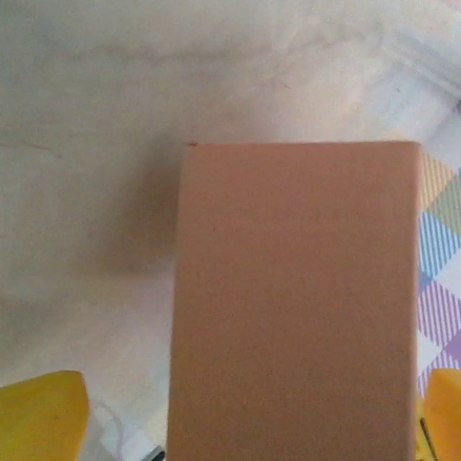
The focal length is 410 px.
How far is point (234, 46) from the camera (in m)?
0.079
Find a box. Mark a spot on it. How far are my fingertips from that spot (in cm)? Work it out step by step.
Where the fingertips would meet: at (253, 390), depth ≈ 9.3 cm
Box: at (293, 317), depth ≈ 7.3 cm
Ahead = object depth - fingertip depth = 7.3 - 9.3 = -2.0 cm
Right of the fingertips ≈ 0.7 cm
Down from the fingertips ≈ -2.0 cm
Straight-line distance = √(ahead² + right² + down²) = √((-2.0)² + 0.7² + (-2.0)²) = 2.9 cm
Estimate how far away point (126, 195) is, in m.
0.083
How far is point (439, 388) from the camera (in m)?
0.086
